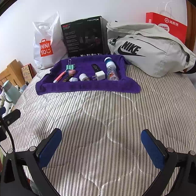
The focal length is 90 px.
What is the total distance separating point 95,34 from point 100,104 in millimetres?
362

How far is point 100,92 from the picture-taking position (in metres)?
0.30

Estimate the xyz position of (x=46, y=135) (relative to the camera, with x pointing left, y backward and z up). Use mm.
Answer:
(150, -220, -106)

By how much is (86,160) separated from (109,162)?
0.163 feet

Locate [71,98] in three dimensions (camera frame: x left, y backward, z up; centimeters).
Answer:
(8.8, -30.3, -0.2)

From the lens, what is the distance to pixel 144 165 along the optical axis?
142 millimetres

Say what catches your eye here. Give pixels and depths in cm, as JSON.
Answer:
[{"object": "bottle", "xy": [112, 72], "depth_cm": 30.0}]

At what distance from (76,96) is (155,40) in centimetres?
35.3

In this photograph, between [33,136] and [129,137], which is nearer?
[129,137]

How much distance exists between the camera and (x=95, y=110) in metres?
0.26

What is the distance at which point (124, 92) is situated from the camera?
284 mm

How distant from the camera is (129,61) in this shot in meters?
0.38

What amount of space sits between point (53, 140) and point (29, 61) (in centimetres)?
90.9

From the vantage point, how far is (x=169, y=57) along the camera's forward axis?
225 millimetres

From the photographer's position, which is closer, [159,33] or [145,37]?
[159,33]

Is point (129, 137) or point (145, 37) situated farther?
point (145, 37)

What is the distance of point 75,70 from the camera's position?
1.334 ft

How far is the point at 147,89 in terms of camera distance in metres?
0.28
